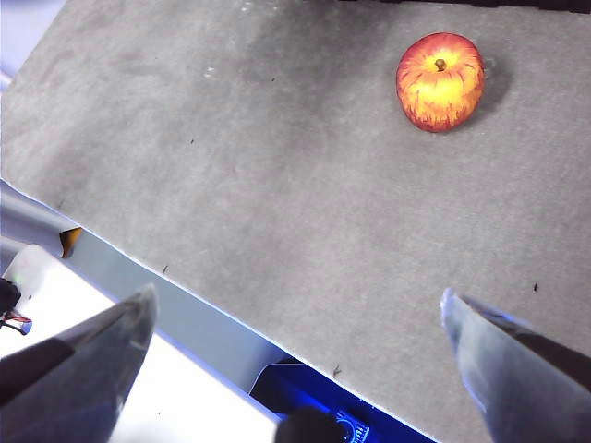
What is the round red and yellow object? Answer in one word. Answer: Apple
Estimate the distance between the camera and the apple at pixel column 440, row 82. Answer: 32.3 centimeters.
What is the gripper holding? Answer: Nothing
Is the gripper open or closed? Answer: Open
